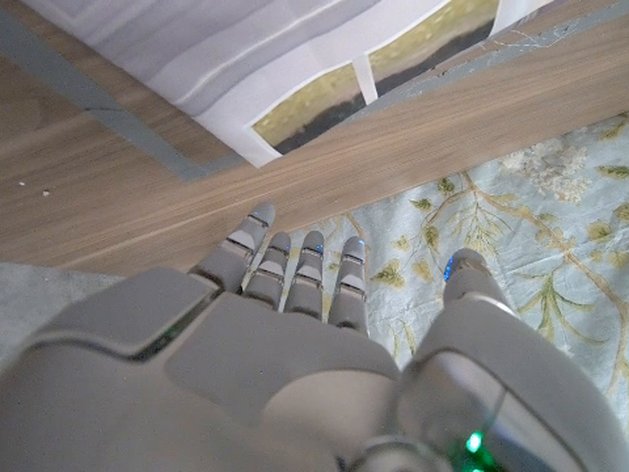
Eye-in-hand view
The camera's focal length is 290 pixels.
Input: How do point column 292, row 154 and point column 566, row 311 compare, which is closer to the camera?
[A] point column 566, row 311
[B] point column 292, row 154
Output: B
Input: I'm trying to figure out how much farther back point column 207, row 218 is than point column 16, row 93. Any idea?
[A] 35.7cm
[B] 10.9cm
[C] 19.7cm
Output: C
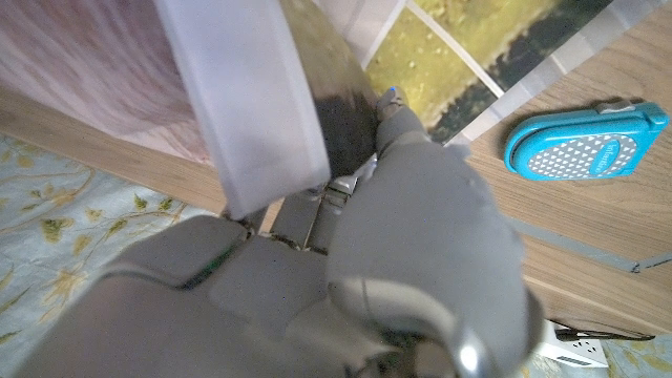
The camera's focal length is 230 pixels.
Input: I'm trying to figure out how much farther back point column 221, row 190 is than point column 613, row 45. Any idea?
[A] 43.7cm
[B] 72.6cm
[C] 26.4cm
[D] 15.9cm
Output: C
